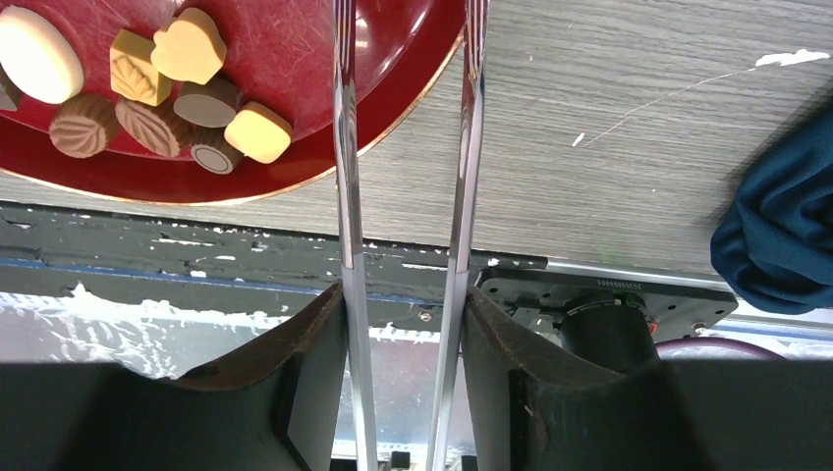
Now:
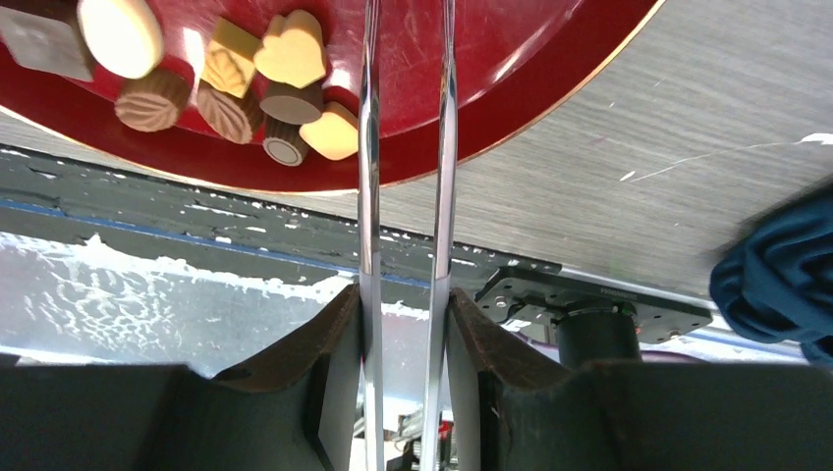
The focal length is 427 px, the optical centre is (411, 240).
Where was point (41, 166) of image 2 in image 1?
[15, 216]
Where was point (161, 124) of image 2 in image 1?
[94, 147]
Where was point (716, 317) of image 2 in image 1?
[740, 300]
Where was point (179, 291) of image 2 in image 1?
[173, 338]
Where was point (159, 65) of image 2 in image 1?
[83, 90]
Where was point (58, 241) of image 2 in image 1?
[48, 296]
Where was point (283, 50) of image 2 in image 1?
[173, 45]
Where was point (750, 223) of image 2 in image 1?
[736, 176]
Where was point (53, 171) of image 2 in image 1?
[26, 220]
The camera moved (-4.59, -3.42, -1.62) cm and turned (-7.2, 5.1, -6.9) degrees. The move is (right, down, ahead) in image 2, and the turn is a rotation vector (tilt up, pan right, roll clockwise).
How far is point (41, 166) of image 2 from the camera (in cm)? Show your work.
Match in image 1: (15, 216)
Lens distortion: small
With the camera's turn undone = (15, 216) rotated by (7.2, -5.1, 6.9) degrees = (-63, 101)
Shift in x = -63 - 41 = -104 px
Pixels from centre = -63 - 411 = -474 px
Depth = (focal length × move right - pixels from centre × move ahead) / shift = (427 × (-4.59) - (-474) × (-1.62)) / (-104) = (-1959.93 - 767.88) / (-104) = -2727.81 / (-104) = 26.2 cm
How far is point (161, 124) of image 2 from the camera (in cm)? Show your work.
Match in image 1: (94, 147)
Lens distortion: small
With the camera's turn undone = (94, 147) rotated by (7.2, -5.1, 6.9) degrees = (33, 34)
Shift in x = 33 - 161 = -128 px
Pixels from centre = 33 - 411 = -378 px
Depth = (focal length × move right - pixels from centre × move ahead) / shift = (427 × (-4.59) - (-378) × (-1.62)) / (-128) = (-1959.93 - 612.36) / (-128) = -2572.29 / (-128) = 20.1 cm
